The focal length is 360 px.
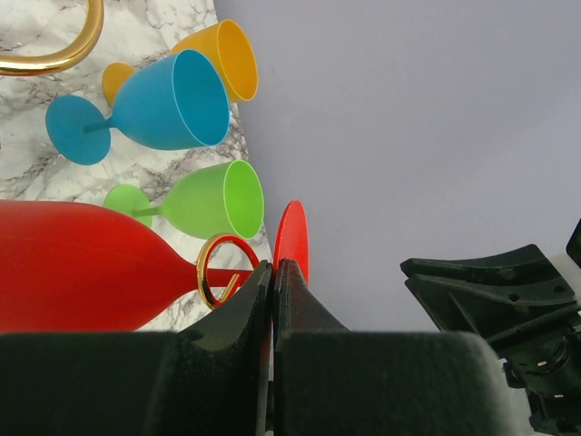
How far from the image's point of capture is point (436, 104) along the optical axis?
2.055 ft

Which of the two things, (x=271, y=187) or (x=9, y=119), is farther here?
(x=271, y=187)

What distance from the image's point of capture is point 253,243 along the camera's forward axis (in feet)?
2.383

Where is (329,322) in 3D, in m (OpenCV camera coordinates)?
(0.008, 0.023, 0.082)

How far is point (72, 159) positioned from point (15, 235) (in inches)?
9.85

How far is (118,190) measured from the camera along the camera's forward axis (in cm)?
42.4

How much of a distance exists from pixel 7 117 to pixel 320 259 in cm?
61.3

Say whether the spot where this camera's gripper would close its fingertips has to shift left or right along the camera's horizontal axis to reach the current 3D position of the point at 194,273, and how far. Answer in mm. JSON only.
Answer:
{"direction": "left", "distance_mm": 43}

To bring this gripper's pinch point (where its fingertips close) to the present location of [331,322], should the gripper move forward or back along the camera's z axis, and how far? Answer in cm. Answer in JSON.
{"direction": "back", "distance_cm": 6.7}

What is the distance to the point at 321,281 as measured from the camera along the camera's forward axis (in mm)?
828

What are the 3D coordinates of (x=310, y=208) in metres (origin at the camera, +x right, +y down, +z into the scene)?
(0.035, -0.031, 0.778)

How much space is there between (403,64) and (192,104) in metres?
0.430

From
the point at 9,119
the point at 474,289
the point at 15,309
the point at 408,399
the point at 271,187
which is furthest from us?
the point at 271,187

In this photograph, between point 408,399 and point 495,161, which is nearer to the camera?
point 408,399

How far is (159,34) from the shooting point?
51.3 cm

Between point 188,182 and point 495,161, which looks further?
point 495,161

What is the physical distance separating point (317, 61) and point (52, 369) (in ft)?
2.364

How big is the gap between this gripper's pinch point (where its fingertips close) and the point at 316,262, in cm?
67.5

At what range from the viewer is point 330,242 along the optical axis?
78.8 centimetres

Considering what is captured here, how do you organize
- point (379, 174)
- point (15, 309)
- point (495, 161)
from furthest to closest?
point (379, 174)
point (495, 161)
point (15, 309)

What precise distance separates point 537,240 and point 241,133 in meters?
0.592

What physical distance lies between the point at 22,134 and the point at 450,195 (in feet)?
2.119

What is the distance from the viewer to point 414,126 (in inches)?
25.65

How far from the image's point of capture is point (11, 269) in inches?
5.98

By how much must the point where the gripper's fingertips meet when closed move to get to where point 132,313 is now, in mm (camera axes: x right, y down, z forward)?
(-70, 25, 20)

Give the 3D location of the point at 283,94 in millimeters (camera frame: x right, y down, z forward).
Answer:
(-21, -259, 716)

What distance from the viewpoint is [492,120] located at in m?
0.604
